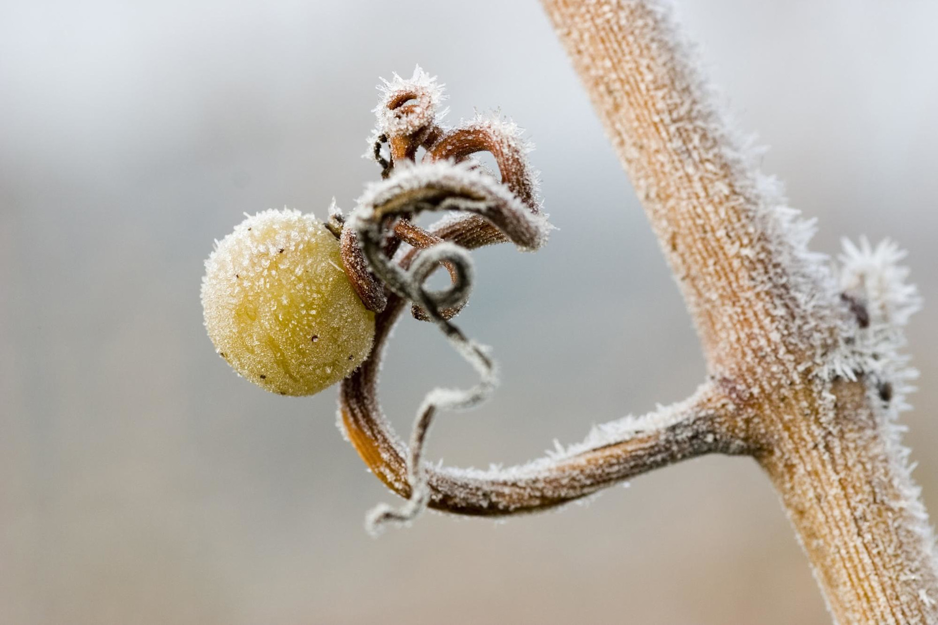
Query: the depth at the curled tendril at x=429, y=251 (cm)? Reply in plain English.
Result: It's roughly 6.9 centimetres from the lens.
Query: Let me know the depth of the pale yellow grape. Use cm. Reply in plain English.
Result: That's 7.7 centimetres.
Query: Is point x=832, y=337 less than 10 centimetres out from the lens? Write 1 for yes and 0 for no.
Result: 1
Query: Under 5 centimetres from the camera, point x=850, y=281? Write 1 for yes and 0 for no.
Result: 0
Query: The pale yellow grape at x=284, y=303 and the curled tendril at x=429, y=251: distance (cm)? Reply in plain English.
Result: That's roughly 1.3 centimetres.
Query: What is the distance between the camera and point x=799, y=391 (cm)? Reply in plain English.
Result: 8.0 centimetres.
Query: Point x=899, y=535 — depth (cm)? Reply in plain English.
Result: Point x=899, y=535 sits about 8.0 centimetres away.
